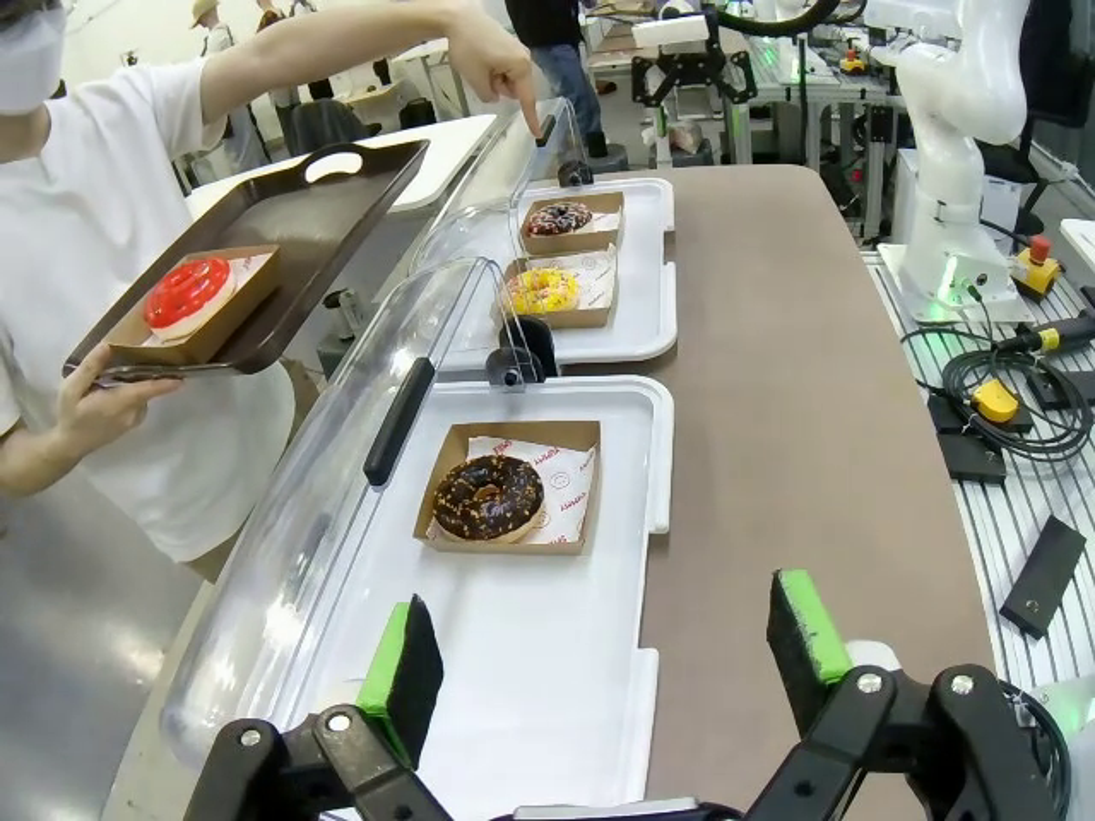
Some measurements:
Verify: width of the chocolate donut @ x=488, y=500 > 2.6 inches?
Yep.

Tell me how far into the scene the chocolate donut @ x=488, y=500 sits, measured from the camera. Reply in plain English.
19.9 inches from the camera.

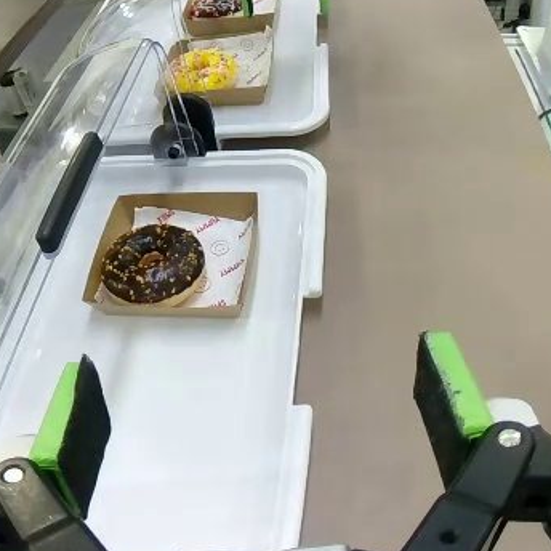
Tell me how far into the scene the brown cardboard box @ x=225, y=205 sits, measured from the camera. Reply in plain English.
21.9 inches from the camera.

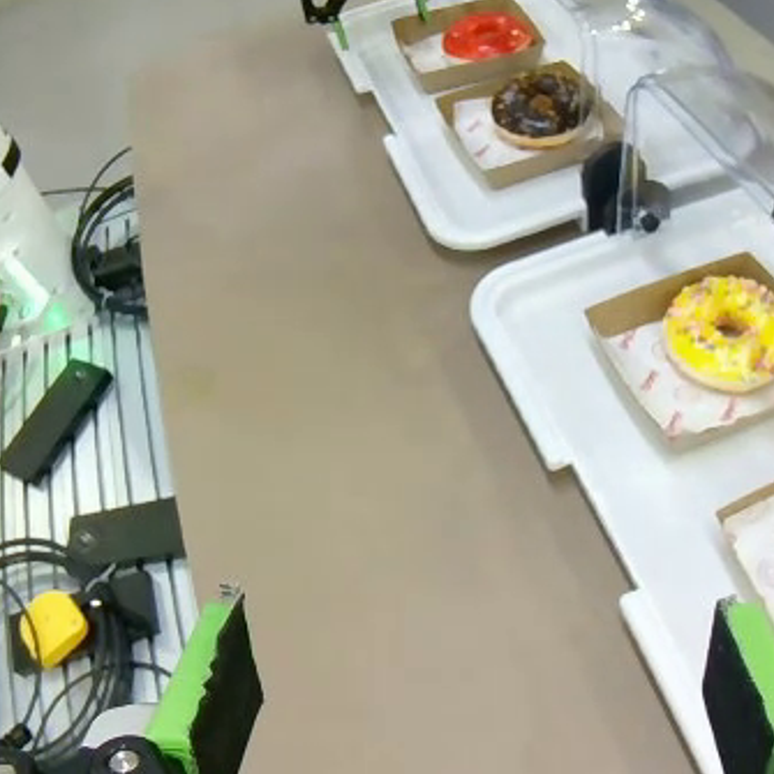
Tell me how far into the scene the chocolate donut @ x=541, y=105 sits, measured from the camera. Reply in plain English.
29.7 inches from the camera.

